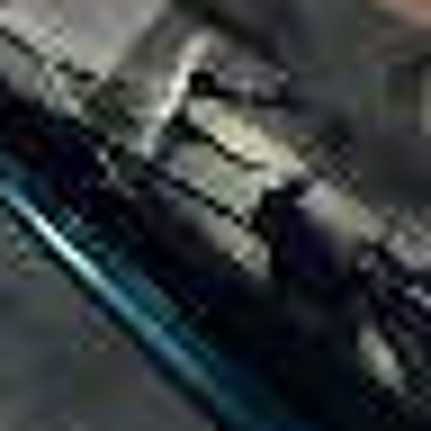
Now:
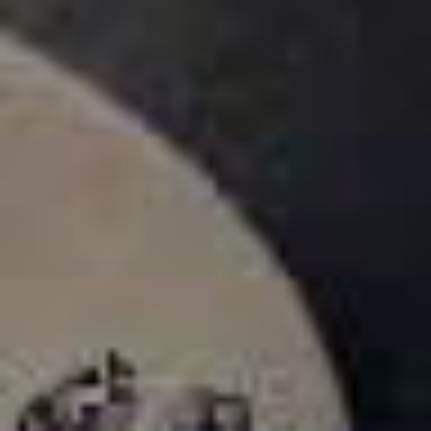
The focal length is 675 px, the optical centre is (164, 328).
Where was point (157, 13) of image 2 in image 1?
out of view
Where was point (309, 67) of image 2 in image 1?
out of view
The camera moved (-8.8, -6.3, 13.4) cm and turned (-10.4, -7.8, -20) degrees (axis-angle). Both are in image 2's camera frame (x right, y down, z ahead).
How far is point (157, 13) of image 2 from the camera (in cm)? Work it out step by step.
Same point in image 1: out of view, so can't triangulate
Depth by eye ≈ 14.4 cm
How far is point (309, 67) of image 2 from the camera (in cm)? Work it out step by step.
Same point in image 1: out of view, so can't triangulate
Depth by eye ≈ 12.3 cm
